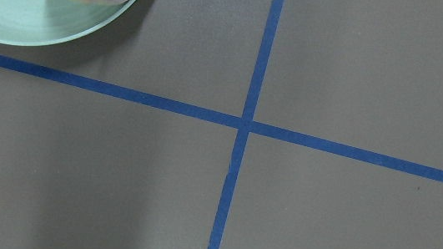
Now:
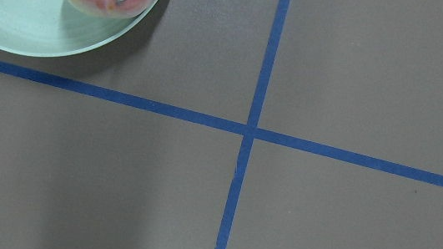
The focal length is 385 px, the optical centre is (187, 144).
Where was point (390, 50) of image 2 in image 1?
[393, 39]
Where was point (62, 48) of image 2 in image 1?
[47, 37]
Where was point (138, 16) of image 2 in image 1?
[127, 2]
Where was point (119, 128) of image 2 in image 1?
[108, 121]
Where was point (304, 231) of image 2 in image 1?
[302, 229]
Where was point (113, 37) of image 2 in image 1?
[99, 24]
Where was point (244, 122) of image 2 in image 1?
[239, 115]
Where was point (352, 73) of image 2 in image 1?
[353, 64]
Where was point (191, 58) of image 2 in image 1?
[183, 47]
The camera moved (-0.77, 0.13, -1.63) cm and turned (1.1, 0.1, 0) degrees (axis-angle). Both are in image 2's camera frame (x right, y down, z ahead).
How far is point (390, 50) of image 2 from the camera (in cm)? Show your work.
In image 1: (393, 39)
Lens distortion: small
Without the rotation = (393, 39) rotated by (-1.1, -0.1, 0) degrees = (391, 47)
Shift in y = 47 − 50 = -3 px, too small to triangulate
Depth by eye ≈ 36.7 cm
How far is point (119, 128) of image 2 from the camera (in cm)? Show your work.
In image 1: (108, 121)
Lens distortion: small
Without the rotation = (108, 121) rotated by (-1.1, -0.1, 0) degrees = (107, 128)
Shift in x = 107 − 119 = -12 px
Pixels from centre = 107 − 187 = -80 px
Depth = (focal length × move right − pixels from centre × move ahead) ÷ shift = (385 × (-0.77) − (-80) × (-1.63)) ÷ (-12) = (-296.45 − 130.4) ÷ (-12) = -426.85 ÷ (-12) = 35.6 cm
